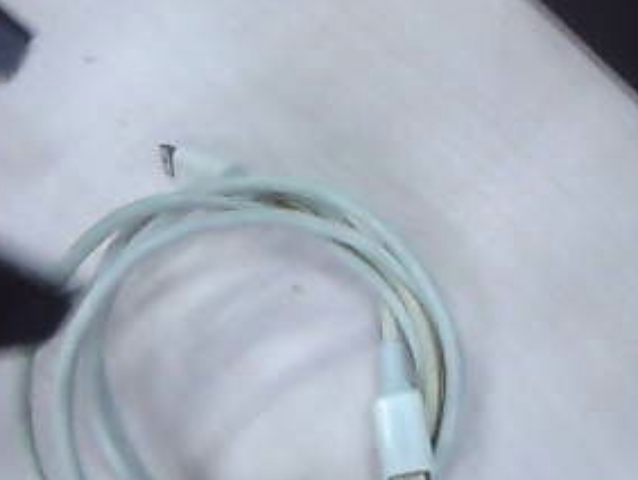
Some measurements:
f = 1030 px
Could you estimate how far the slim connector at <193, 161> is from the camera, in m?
0.240 m
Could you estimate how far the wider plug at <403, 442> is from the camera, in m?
0.207 m
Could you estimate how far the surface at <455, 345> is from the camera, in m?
0.213 m
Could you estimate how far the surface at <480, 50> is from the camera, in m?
0.235 m
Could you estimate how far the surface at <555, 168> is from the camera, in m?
0.223 m
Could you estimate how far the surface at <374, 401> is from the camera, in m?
0.214 m
